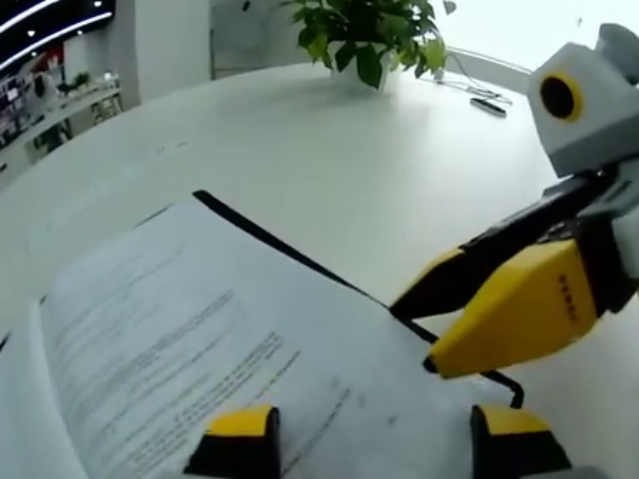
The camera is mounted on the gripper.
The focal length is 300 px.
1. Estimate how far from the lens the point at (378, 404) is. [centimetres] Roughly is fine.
12 cm.
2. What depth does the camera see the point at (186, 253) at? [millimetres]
210 mm.
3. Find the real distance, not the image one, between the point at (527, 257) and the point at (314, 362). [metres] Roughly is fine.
0.11 m.
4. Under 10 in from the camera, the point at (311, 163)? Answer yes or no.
No.
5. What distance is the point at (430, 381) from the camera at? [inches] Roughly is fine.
5 in.
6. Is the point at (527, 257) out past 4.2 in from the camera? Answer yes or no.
No.
